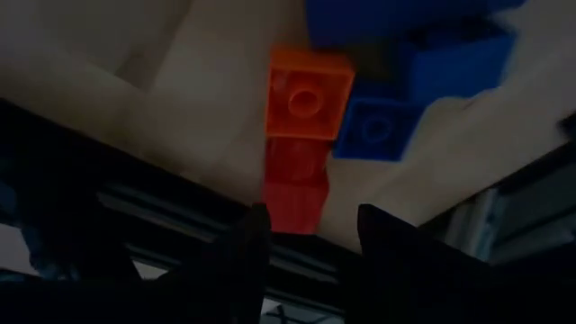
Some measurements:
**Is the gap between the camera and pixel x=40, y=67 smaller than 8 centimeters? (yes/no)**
No

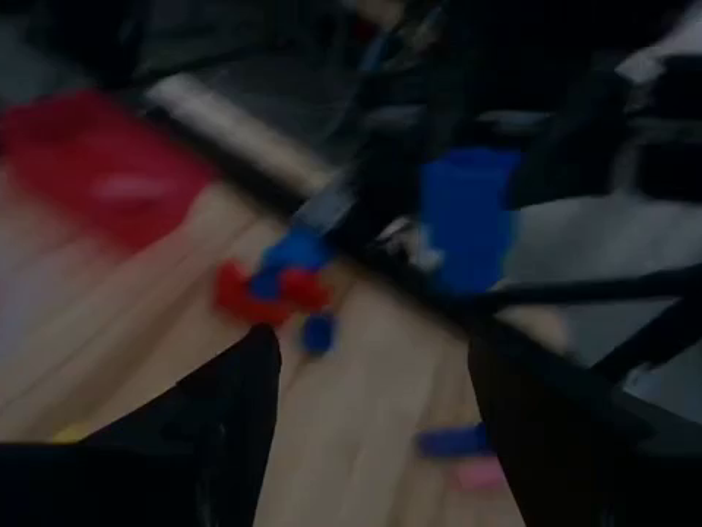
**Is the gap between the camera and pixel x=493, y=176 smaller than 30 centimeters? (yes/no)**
Yes

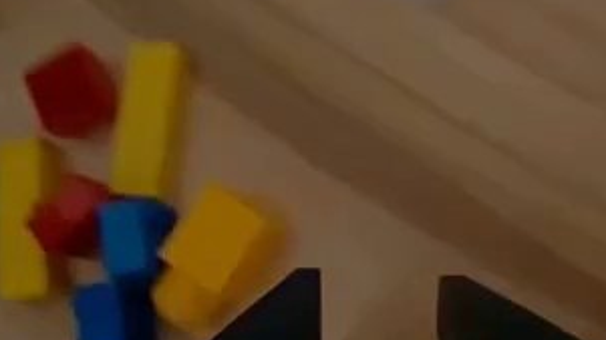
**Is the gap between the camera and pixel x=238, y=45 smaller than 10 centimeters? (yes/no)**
No

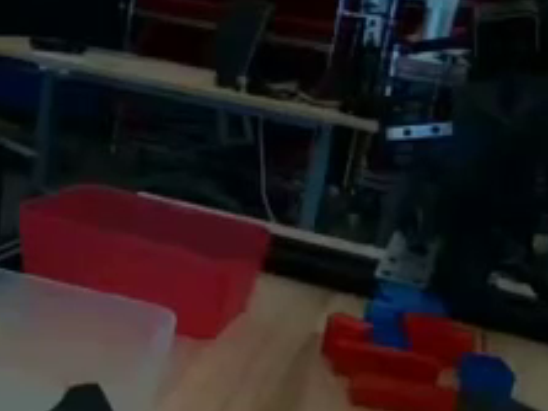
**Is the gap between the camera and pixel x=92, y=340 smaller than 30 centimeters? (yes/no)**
No

